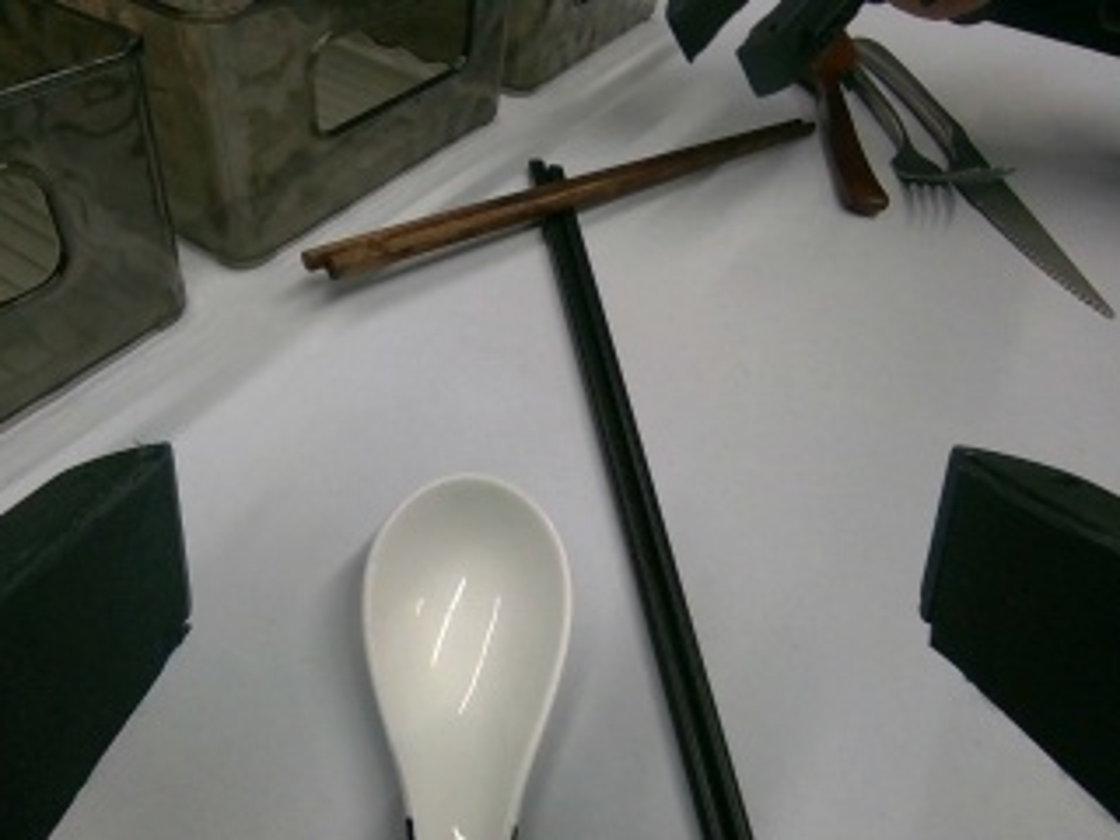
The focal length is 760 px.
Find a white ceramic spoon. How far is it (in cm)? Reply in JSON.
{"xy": [467, 568], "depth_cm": 15.9}
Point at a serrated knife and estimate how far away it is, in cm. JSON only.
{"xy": [995, 201], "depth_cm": 31.8}
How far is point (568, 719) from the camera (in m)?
0.15
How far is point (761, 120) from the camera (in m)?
0.35
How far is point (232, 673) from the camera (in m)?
0.15
